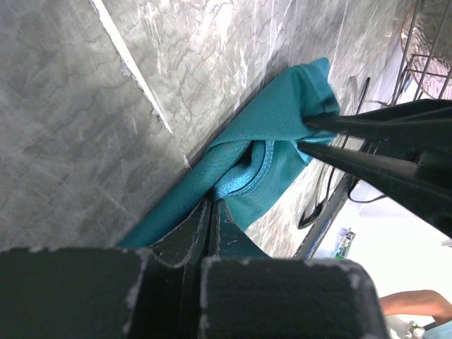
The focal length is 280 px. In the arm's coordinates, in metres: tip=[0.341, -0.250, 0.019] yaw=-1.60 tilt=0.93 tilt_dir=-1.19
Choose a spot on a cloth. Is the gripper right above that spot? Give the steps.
Cloth: pixel (253, 160)
Spot straight below the gripper: (201, 197)
Error right in the picture ≈ 0.021 m
Error up in the picture ≈ 0.021 m
Picture right, in the arm's axes = (cos(yaw), sin(yaw)) = (cos(-1.60), sin(-1.60)) = (-0.029, -1.000)
Picture up, in the arm's axes = (-sin(yaw), cos(yaw)) = (1.000, -0.029)
Move = error right · picture right + error up · picture up = 0.021 · (-0.029, -1.000) + 0.021 · (1.000, -0.029) = (0.020, -0.022) m
New position = tip + move = (0.341, -0.250) + (0.020, -0.022) = (0.361, -0.272) m
Distance to move = √(0.020² + (-0.022)²) = 0.030 m
Lined up (within 0.02 m)? 0.030 ≥ 0.02, so no
